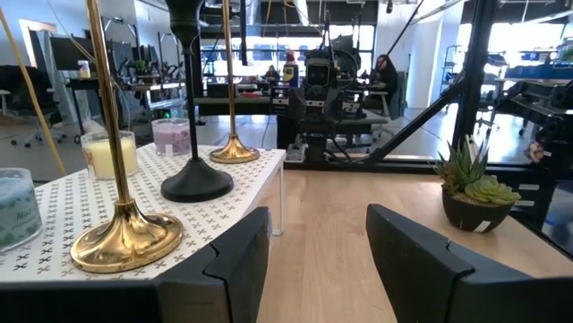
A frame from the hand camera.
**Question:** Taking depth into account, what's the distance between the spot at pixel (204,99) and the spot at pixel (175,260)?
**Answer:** about 1024 mm

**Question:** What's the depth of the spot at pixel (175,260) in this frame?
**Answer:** about 179 mm

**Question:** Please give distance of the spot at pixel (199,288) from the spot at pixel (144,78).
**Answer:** about 5347 mm

